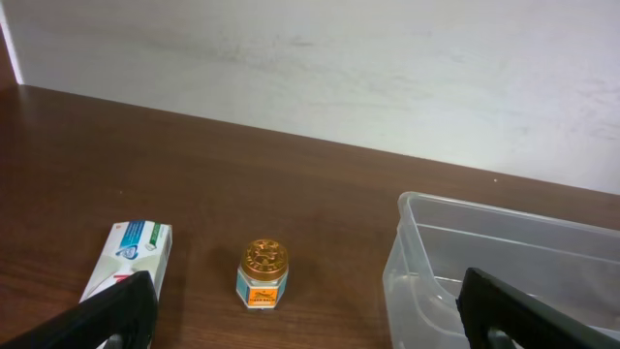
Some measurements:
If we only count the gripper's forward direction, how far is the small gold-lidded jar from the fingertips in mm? Along where the gripper points, the separation between its tips and the small gold-lidded jar is 125 mm.
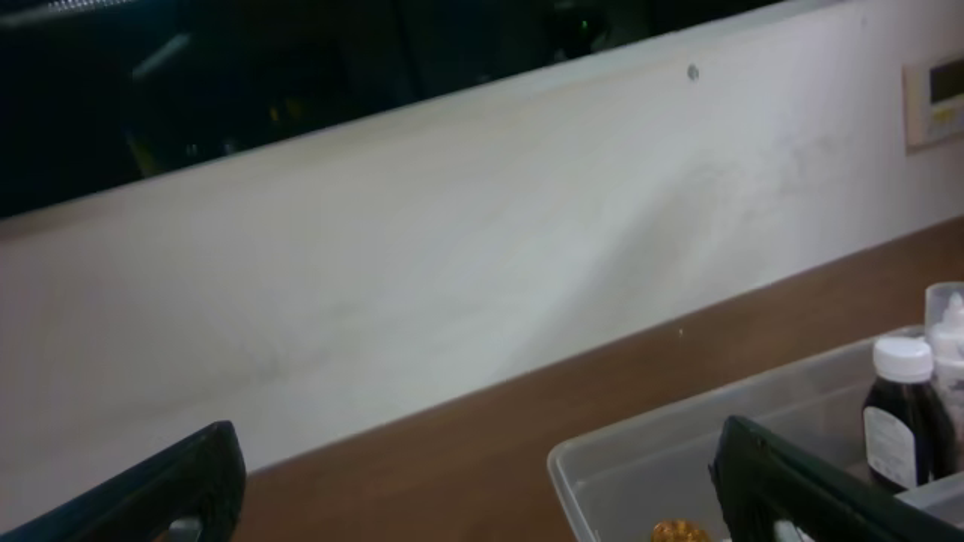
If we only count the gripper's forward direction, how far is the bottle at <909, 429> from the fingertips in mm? Along where the gripper points, the separation between its tips and the bottle at <909, 429> is 182 mm.
